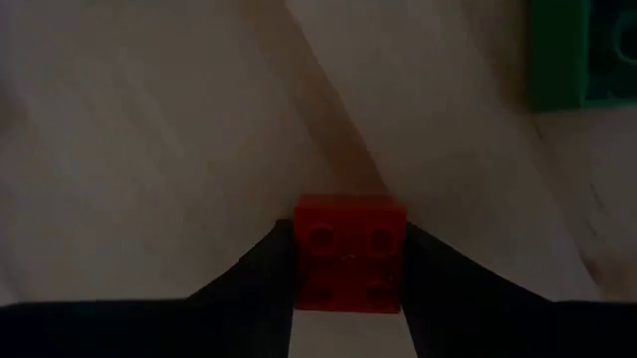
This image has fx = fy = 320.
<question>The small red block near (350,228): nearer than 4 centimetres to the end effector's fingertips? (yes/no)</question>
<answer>Yes.</answer>
